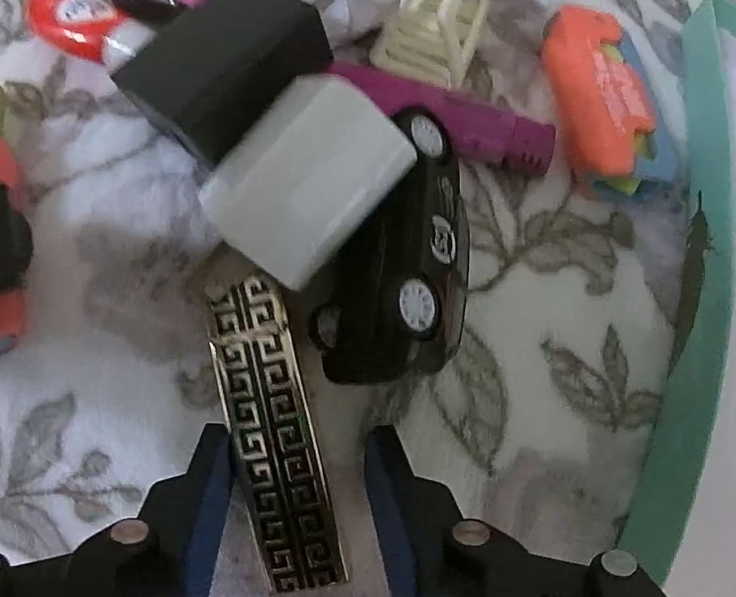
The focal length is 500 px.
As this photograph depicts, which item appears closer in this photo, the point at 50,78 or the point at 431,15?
the point at 431,15

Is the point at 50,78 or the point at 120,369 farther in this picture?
the point at 50,78

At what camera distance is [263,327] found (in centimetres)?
11.5

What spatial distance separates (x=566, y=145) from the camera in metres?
0.146

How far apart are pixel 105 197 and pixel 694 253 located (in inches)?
7.33

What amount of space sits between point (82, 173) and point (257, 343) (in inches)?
3.34

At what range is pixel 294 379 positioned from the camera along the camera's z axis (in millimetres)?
114

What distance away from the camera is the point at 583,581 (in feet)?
0.234

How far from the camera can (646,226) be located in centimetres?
14.8

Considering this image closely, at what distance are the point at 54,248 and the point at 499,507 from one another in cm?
15.0

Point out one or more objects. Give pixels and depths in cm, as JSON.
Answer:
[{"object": "grey box", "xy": [314, 177], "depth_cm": 10.1}, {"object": "black-and-gold key-pattern bar", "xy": [277, 433], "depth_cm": 11.1}, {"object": "black block", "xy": [228, 67], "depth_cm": 11.4}, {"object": "black toy car", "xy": [407, 279], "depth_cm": 10.2}]

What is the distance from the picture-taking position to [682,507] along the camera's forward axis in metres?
0.100

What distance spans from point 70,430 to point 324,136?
0.342 ft

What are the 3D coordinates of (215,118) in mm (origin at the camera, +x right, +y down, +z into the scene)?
(-36, -45, 113)

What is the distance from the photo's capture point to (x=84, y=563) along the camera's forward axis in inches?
2.43

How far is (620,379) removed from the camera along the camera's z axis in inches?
5.34

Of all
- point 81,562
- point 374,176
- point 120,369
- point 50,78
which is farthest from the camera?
point 50,78

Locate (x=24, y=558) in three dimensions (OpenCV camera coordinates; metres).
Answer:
(-0.098, 0.078, 0.107)
